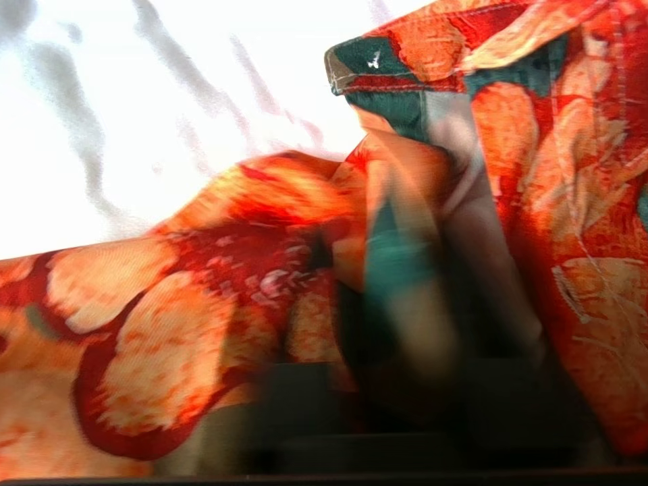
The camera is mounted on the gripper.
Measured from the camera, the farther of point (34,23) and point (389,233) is point (34,23).
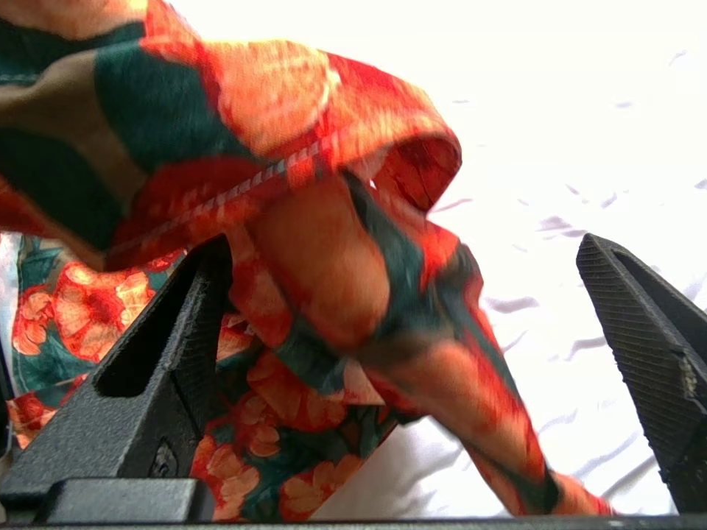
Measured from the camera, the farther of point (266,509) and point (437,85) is point (437,85).
